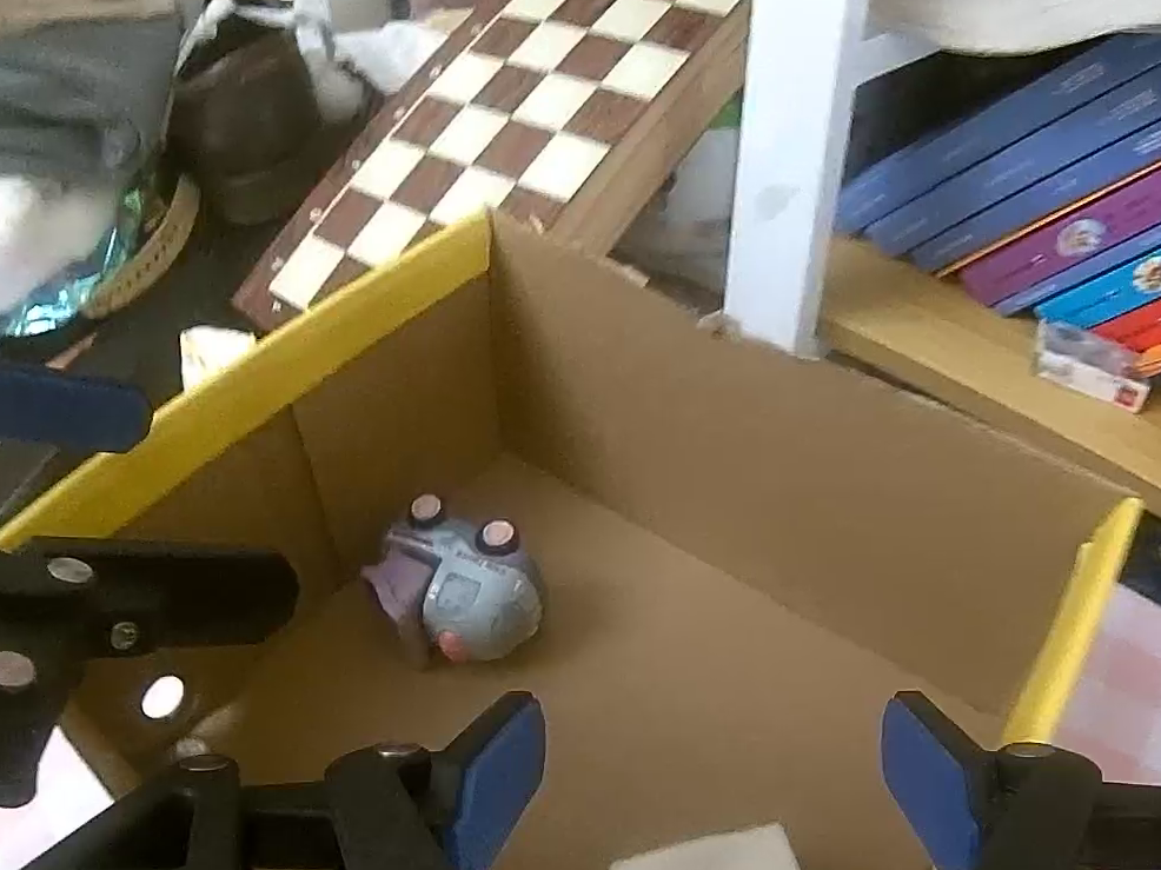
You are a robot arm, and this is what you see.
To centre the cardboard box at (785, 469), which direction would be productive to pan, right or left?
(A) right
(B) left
(A) right
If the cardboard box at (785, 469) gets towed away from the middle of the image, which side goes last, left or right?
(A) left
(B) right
(A) left
